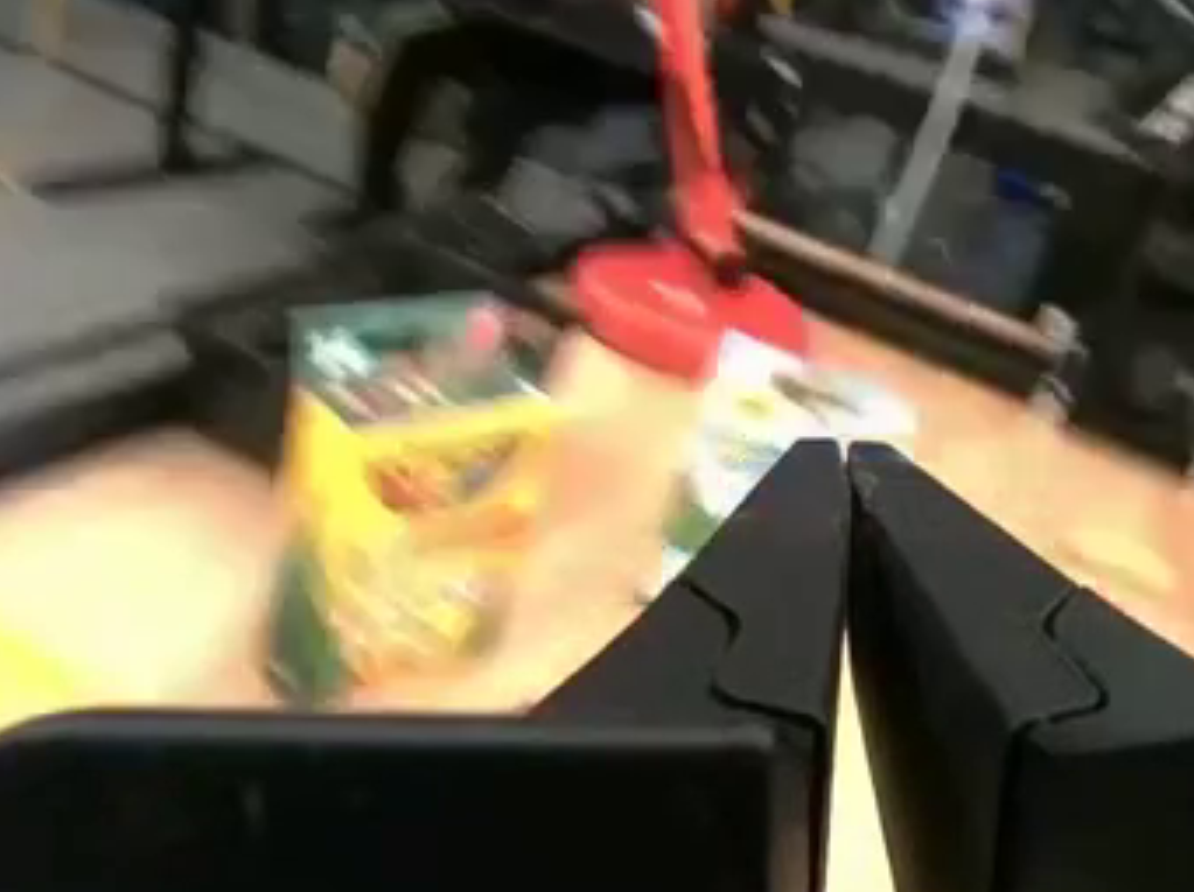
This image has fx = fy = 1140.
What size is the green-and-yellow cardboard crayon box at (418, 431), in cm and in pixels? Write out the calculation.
Real span ≈ 11.6 cm
Opposite edges: (402, 673), (428, 300)
Apparent span = √((428 - 402)² + (673 - 300)²) = 374 px
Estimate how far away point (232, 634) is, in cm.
35.1
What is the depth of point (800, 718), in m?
0.057
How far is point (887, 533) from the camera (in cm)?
8.4
